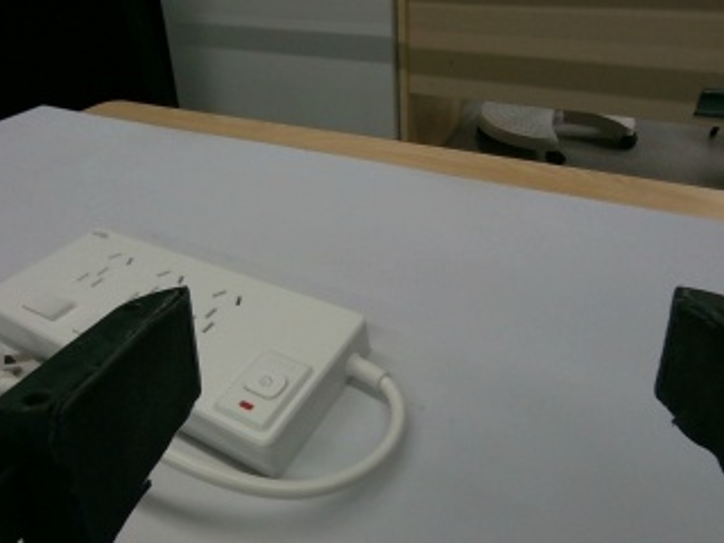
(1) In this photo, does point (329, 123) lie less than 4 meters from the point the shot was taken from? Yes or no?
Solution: Yes
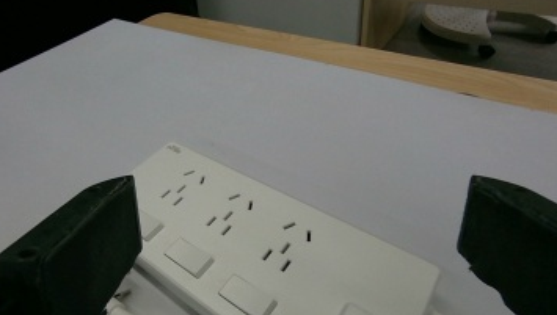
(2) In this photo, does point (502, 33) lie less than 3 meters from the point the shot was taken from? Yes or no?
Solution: Yes
